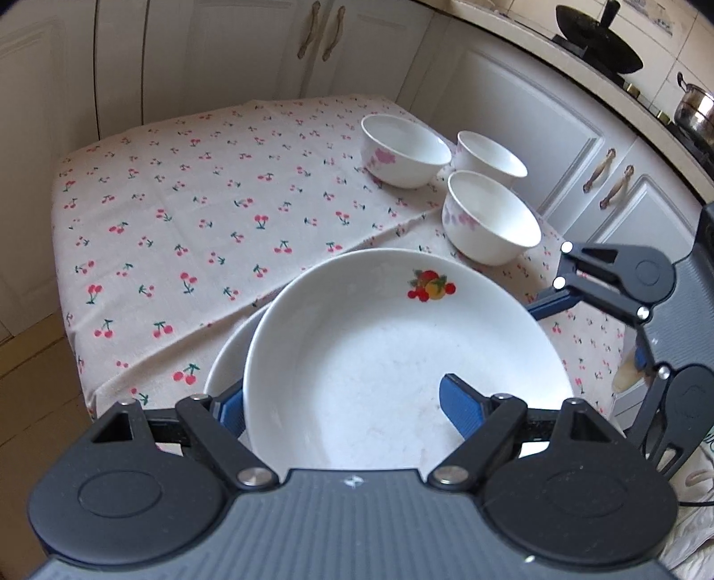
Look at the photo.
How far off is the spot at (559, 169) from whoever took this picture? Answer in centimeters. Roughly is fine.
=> About 69 centimeters
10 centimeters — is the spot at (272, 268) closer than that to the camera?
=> No
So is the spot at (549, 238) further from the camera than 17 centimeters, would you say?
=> Yes
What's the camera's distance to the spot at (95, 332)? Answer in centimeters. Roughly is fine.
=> About 17 centimeters
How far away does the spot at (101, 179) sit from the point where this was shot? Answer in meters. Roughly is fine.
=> About 0.24 meters
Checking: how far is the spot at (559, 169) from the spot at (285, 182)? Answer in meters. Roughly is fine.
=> About 0.74 meters
